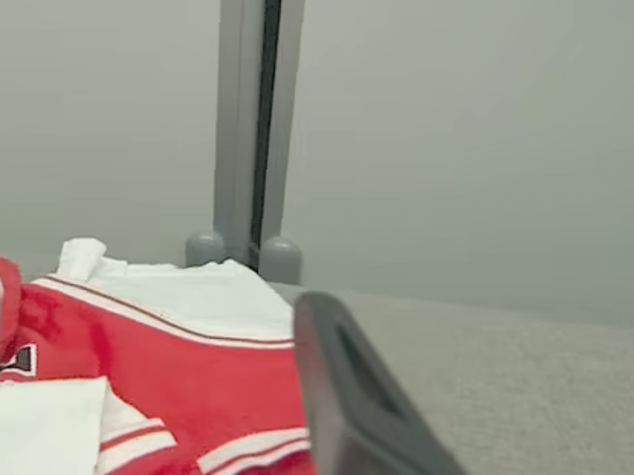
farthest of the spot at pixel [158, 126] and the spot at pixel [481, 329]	The spot at pixel [158, 126].
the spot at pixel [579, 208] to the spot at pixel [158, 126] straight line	0.35 m.
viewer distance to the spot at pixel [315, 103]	0.63 m.
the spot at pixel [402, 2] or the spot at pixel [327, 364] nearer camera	The spot at pixel [327, 364].
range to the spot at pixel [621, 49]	0.60 m.
